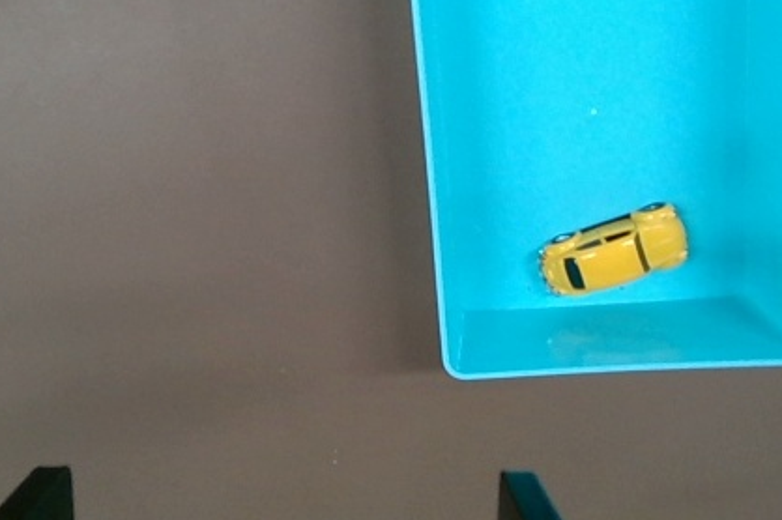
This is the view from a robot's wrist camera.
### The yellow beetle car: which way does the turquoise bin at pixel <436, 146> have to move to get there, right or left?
right

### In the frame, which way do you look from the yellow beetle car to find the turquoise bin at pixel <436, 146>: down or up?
up

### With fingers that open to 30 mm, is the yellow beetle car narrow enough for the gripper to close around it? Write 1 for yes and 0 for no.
0

